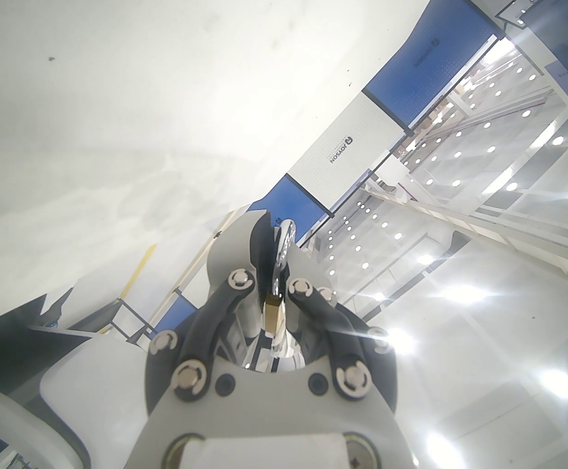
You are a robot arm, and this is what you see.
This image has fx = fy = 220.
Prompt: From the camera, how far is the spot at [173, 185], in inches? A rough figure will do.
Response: 8

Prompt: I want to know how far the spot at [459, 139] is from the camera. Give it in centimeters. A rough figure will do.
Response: 561

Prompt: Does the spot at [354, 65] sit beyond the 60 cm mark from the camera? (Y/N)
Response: N

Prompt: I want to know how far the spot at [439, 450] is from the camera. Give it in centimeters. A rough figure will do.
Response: 330

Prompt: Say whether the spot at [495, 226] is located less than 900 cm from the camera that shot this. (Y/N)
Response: Y

